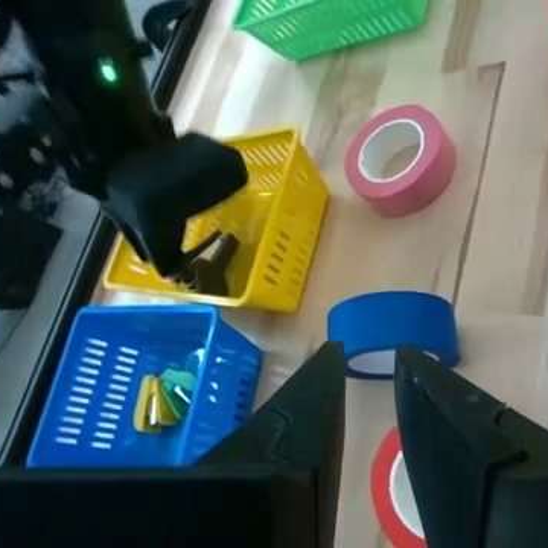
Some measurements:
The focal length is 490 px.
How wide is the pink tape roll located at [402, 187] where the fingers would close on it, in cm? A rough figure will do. 6 cm
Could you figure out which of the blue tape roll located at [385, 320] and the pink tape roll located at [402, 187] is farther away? the pink tape roll
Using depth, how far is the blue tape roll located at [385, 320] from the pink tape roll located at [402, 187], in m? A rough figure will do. 0.09 m
